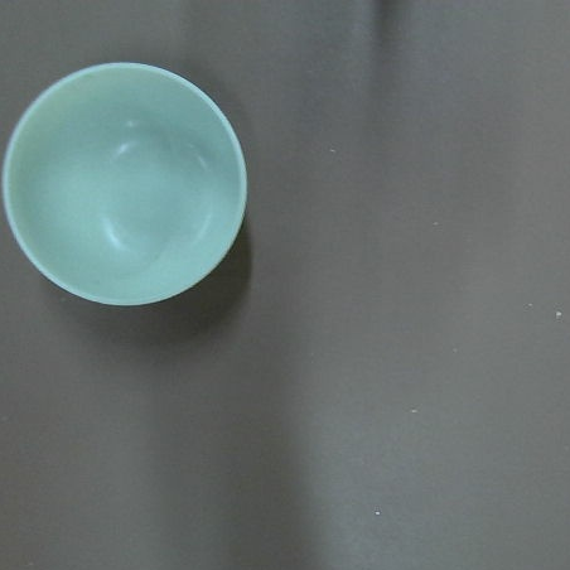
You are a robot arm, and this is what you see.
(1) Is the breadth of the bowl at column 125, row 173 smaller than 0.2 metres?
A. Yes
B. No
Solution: A.
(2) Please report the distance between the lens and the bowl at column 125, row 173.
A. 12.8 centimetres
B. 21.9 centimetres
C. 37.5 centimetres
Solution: C.
